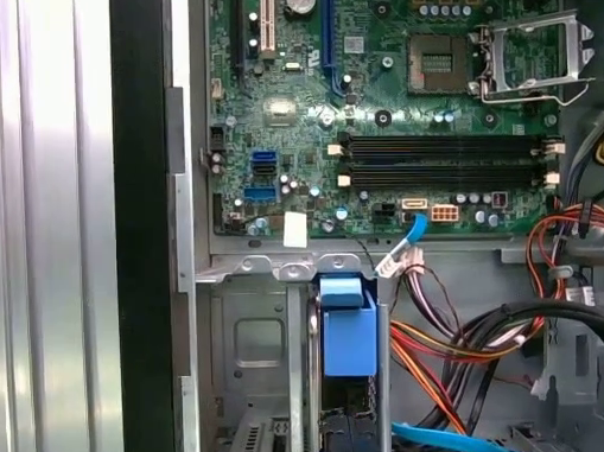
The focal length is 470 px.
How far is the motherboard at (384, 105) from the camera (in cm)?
32.7
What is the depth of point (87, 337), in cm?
34.3
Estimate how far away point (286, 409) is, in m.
0.344
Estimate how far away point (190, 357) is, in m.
0.178
